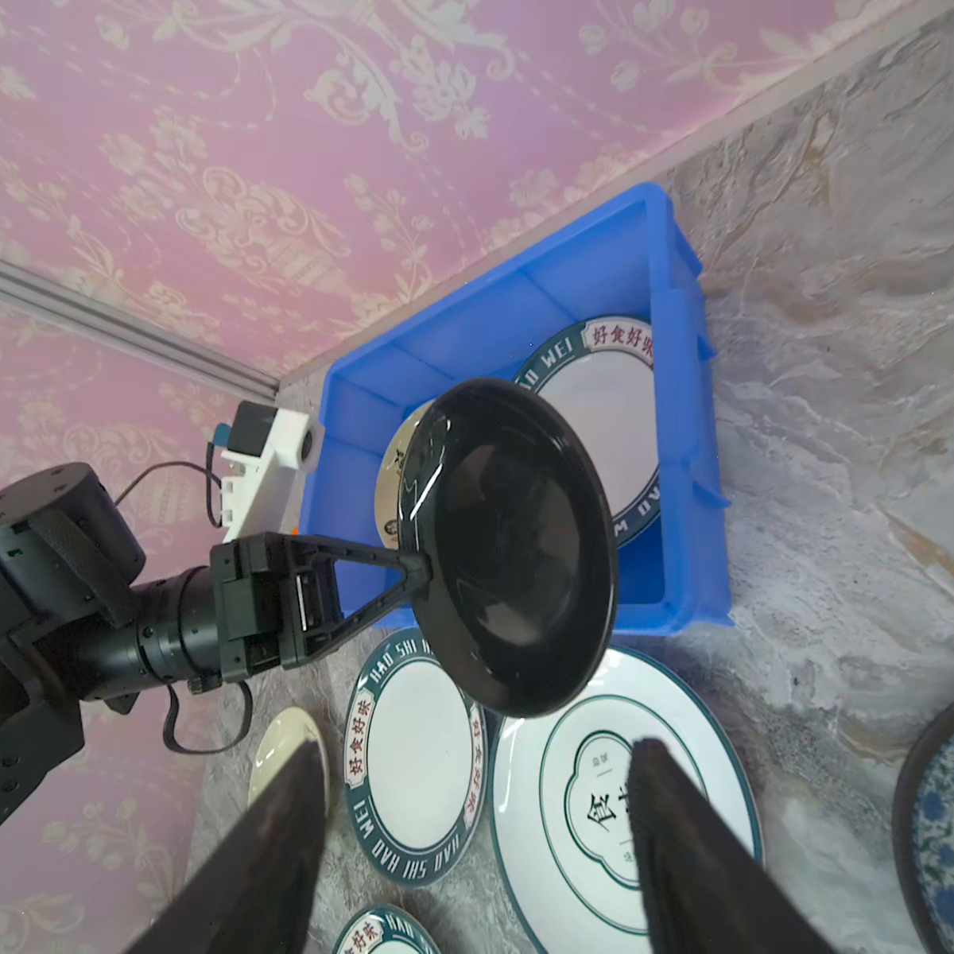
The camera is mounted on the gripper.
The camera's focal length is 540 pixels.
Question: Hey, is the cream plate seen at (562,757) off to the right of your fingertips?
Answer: Yes.

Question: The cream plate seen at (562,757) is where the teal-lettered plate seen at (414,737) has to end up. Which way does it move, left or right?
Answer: Right.

